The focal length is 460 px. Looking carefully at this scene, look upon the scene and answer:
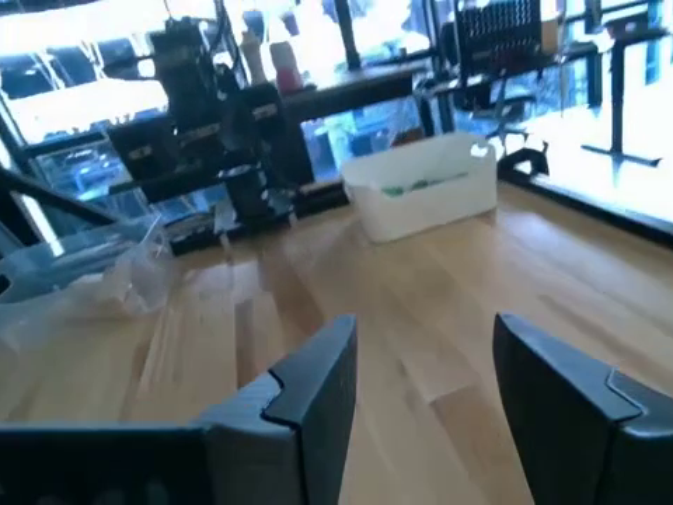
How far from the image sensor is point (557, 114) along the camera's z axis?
361.9 cm

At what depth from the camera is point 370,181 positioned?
2.203 ft

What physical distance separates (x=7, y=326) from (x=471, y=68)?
2200 millimetres

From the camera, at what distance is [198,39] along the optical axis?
1.751 feet

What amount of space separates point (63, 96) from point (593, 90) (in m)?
4.093

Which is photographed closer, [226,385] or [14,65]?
[226,385]

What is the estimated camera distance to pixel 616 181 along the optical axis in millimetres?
2641

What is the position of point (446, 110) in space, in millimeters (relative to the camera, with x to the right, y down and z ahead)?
(693, -890, 2780)

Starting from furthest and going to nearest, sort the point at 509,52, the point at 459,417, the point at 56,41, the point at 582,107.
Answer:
the point at 582,107
the point at 56,41
the point at 509,52
the point at 459,417

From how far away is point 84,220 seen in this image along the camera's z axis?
0.685 metres

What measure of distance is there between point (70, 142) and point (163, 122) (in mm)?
3370

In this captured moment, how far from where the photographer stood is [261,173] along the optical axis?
2.351 feet

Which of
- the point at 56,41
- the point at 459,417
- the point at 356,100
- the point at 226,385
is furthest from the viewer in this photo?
the point at 56,41

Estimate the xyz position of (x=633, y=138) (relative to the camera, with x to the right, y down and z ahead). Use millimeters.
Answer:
(2249, -870, 3198)

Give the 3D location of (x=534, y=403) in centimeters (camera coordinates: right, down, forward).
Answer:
(3.6, 2.7, 7.8)

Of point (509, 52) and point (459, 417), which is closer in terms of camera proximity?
point (459, 417)

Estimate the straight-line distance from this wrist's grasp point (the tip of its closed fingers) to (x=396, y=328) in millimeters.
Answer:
301

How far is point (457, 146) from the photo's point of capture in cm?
65.5

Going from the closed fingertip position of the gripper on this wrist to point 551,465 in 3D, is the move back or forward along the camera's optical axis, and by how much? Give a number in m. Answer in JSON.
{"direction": "back", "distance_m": 0.035}

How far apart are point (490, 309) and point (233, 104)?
35.3 centimetres

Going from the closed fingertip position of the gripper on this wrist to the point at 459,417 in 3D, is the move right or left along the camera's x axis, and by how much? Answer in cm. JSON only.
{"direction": "right", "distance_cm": 5.8}

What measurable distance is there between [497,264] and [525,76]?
2.213m

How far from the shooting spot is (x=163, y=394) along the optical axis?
40.6cm

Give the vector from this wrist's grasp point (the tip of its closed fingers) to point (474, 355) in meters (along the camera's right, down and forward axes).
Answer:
(0.084, 0.061, 0.234)

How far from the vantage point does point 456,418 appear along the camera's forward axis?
11.51 inches

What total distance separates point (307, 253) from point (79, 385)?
0.931 feet

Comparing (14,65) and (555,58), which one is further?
(14,65)
